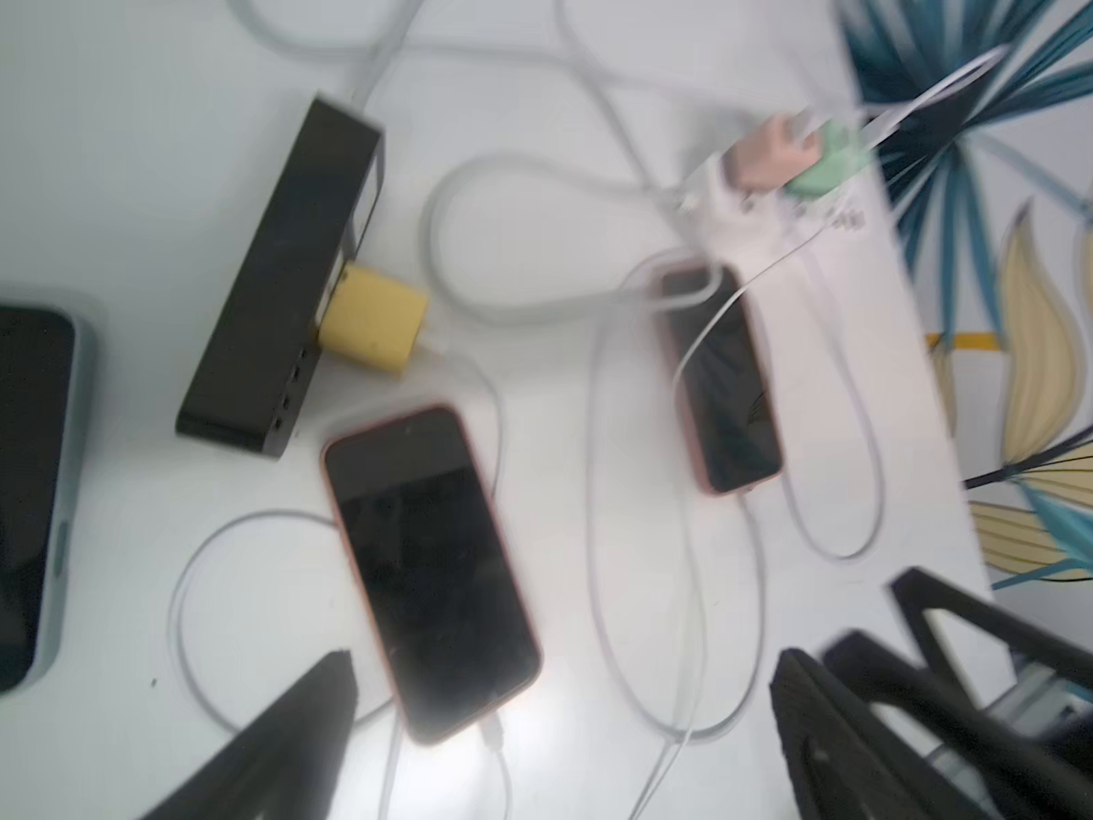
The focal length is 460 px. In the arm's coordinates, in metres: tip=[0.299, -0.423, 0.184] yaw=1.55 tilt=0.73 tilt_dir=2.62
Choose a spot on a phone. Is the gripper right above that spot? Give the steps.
Phone: at (414, 516)
Spot straight below the gripper: (442, 558)
Gap right in the image ≈ -0.014 m
Gap up in the image ≈ 0.021 m
Image right, in the arm's axes = (cos(yaw), sin(yaw)) = (cos(1.55), sin(1.55)) = (0.021, 1.000)
Image up, in the arm's axes = (-sin(yaw), cos(yaw)) = (-1.000, 0.021)
Move = gap right * image right + gap up * image up = -0.014 * (0.021, 1.000) + 0.021 * (-1.000, 0.021) = (-0.021, -0.014) m
Target = tip + move = (0.299, -0.423) + (-0.021, -0.014) = (0.278, -0.437) m
Length of the move = sqrt((-0.021)^2 + (-0.014)^2) = 0.025 m
Lined up (within 0.02 m)? 0.025 >= 0.02, so no
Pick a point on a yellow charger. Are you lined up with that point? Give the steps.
Yellow charger: at (374, 317)
Spot straight below the gripper: (442, 558)
Gap right in the image ≈ -0.039 m
Gap up in the image ≈ 0.112 m
Image right, in the arm's axes = (cos(yaw), sin(yaw)) = (cos(1.55), sin(1.55)) = (0.021, 1.000)
Image up, in the arm's axes = (-sin(yaw), cos(yaw)) = (-1.000, 0.021)
Move = gap right * image right + gap up * image up = -0.039 * (0.021, 1.000) + 0.112 * (-1.000, 0.021) = (-0.113, -0.037) m
Target = tip + move = (0.299, -0.423) + (-0.113, -0.037) = (0.186, -0.460) m
Length of the move = sqrt((-0.113)^2 + (-0.037)^2) = 0.119 m
Lined up (within 0.02 m)? 0.119 >= 0.02, so no
